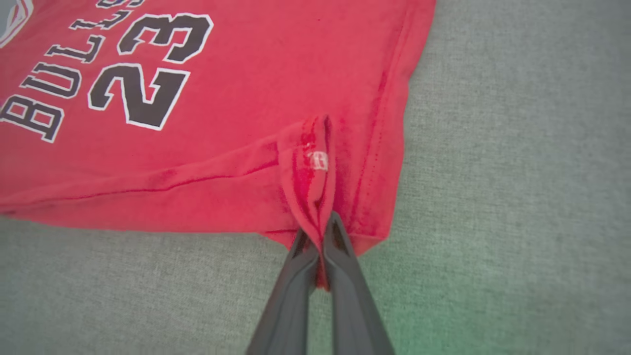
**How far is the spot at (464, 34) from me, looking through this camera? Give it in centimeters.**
14.8 centimeters

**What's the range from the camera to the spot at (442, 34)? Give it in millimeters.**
150 millimeters

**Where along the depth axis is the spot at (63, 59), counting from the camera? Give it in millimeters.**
182 millimeters

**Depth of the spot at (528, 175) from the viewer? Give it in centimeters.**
11.6 centimeters

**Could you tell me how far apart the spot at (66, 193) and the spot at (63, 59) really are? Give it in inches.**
4.9 inches

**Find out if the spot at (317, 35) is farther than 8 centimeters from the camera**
yes

